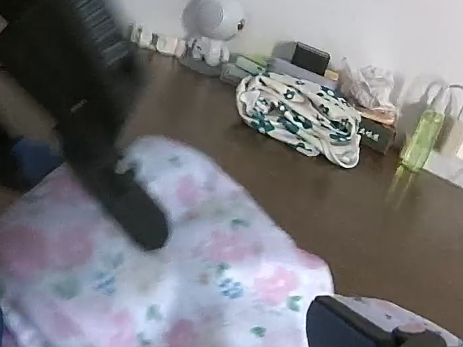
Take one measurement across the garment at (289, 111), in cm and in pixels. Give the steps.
Physical size: about 14.8 cm
Opposite edges: (236, 92), (359, 136)
Size in pixels = sqrt((359 - 236)^2 + (136 - 92)^2) = 131 px
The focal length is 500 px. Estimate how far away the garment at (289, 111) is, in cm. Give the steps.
Depth = focal length * physical size / size in pixels = 500 * 14.8 / 131 = 56.5 cm
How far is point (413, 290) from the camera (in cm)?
32.6
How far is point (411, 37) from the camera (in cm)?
67.7
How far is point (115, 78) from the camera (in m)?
0.14
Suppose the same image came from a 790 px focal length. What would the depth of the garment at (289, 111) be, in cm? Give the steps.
Depth = focal length * physical size / size in pixels = 790 * 14.8 / 131 = 89.3 cm
